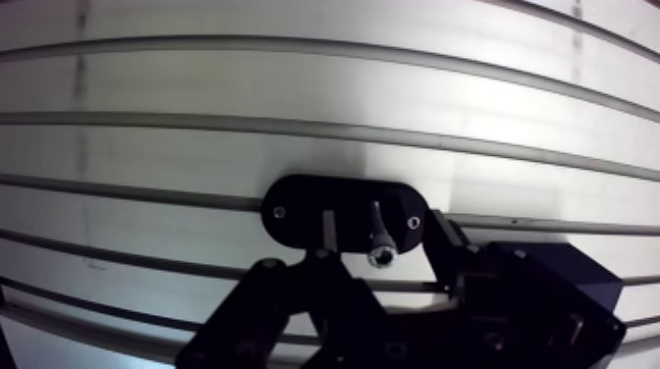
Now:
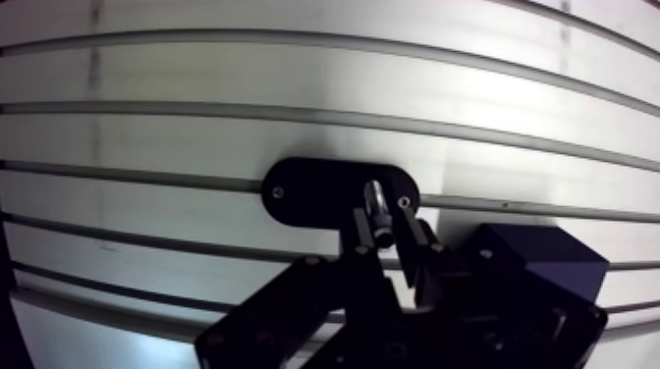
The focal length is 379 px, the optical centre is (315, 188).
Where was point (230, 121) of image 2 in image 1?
[224, 134]
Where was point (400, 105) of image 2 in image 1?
[406, 117]
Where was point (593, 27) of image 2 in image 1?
[605, 35]
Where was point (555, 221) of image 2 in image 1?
[566, 237]
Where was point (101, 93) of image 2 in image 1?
[87, 104]
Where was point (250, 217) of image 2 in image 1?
[246, 237]
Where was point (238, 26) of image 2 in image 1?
[233, 31]
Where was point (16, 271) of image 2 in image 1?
[3, 287]
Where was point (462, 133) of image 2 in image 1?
[471, 147]
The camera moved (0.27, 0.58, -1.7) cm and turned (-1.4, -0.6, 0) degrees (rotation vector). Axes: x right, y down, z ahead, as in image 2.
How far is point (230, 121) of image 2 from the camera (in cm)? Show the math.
Same point in image 1: (224, 134)
Lens distortion: small
Without the rotation = (224, 134) rotated by (1.4, 0.6, 0) degrees = (228, 125)
Parallax in y = 125 - 121 = 4 px, too small to triangulate
Depth ~ 24.0 cm
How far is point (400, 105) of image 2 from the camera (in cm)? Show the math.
Same point in image 1: (406, 117)
Lens distortion: small
Without the rotation = (406, 117) rotated by (1.4, 0.6, 0) degrees = (411, 107)
Parallax in x = 411 - 400 = 11 px
Pixels from centre = 411 - 315 = 96 px
Depth = (focal length * move right - pixels from centre * move ahead) / parallax = (379 * 0.27 - 96 * (-1.7)) / 11 = (102.33 - (-163.2)) / 11 = 265.53 / 11 = 24.1 cm
